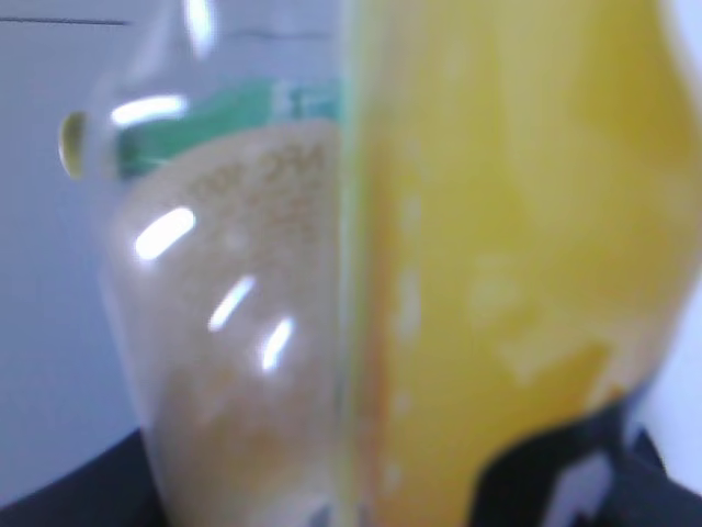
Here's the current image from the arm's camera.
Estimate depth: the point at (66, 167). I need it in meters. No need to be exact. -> 0.23 m.
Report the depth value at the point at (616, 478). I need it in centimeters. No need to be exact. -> 7 cm.
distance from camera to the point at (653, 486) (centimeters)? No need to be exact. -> 7 cm.
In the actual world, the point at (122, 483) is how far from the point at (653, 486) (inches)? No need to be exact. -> 3 in.
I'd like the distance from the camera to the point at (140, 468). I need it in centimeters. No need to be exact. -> 7 cm.
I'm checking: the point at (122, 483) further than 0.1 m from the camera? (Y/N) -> N.
